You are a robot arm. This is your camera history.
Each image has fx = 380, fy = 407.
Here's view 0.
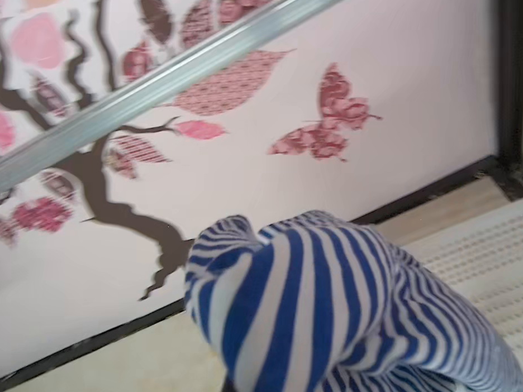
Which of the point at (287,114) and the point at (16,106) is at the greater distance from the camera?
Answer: the point at (287,114)
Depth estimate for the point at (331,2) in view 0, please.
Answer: 40.5 cm
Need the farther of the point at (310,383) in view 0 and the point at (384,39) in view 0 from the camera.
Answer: the point at (384,39) in view 0
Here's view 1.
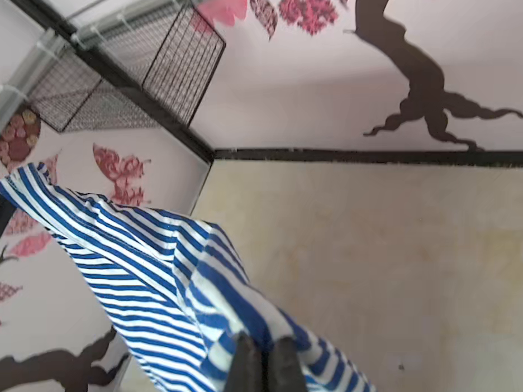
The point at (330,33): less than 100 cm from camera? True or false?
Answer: true
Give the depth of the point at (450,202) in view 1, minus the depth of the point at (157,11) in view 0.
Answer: 19.0 cm
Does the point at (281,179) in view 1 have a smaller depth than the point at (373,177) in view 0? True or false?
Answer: false
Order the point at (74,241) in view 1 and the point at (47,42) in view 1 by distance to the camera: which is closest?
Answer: the point at (74,241) in view 1
